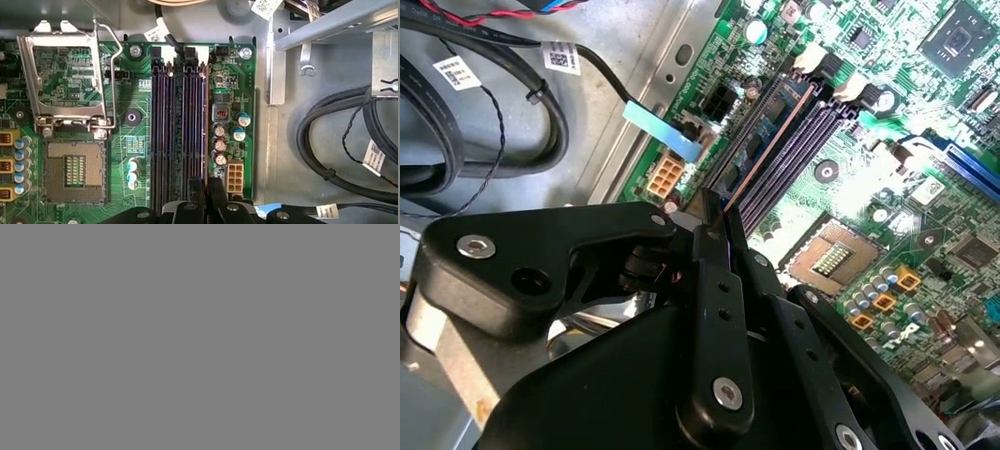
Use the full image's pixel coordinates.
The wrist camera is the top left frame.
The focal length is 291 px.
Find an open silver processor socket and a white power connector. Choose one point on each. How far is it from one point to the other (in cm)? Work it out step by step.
Open silver processor socket: at (76, 170), depth: about 19.3 cm
White power connector: at (234, 176), depth: about 18.3 cm
Offset in the image plane: about 10.4 cm
Depth offset = 19.3 - 18.3 = 1.0 cm
Straight-line distance = sqrt(offset in the image plane^2 + depth offset^2) = sqrt(10.4^2 + 1.0^2) = 10.4 cm
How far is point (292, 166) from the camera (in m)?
0.21
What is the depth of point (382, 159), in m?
0.20
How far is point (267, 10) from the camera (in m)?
0.17
